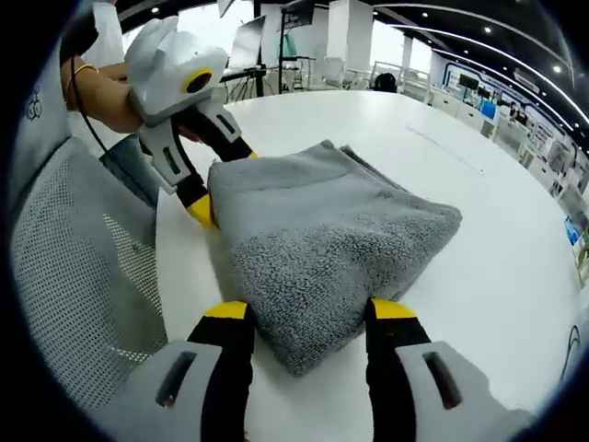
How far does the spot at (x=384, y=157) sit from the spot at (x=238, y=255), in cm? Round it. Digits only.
28

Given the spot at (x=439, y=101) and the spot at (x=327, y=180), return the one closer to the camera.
spot at (x=327, y=180)

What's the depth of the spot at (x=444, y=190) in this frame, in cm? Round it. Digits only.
24

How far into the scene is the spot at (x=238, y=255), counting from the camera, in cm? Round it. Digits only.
11

